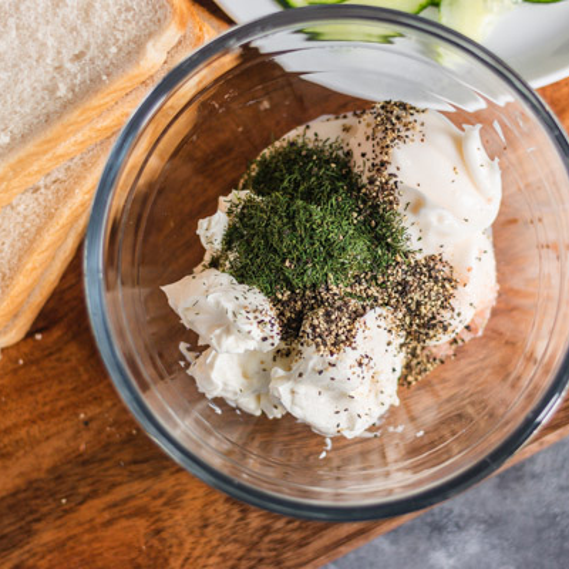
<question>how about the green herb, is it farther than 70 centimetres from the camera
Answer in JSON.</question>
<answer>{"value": false}</answer>
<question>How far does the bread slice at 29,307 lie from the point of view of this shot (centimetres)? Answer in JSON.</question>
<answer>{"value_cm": 38.3}</answer>
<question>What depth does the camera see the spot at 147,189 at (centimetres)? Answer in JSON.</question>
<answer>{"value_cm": 35.2}</answer>
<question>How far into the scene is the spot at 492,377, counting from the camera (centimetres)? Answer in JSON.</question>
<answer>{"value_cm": 36.3}</answer>
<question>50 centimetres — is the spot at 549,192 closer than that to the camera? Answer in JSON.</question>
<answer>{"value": true}</answer>
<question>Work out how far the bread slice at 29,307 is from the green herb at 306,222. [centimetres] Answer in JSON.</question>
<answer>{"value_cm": 11.7}</answer>
